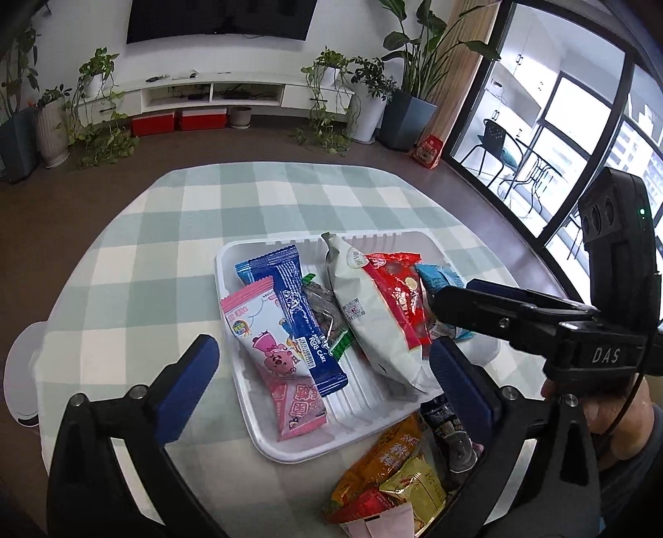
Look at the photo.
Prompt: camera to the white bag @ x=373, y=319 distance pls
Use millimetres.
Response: The depth is 212 mm.

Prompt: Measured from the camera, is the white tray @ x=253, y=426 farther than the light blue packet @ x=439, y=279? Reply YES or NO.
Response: NO

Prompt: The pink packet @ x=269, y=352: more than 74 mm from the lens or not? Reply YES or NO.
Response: YES

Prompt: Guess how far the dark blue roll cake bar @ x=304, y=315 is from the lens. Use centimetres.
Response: That's 19.9 cm.

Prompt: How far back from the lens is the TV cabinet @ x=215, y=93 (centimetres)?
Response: Depth: 142.1 cm.

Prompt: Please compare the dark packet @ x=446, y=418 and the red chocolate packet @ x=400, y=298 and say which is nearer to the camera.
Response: Looks like the dark packet.

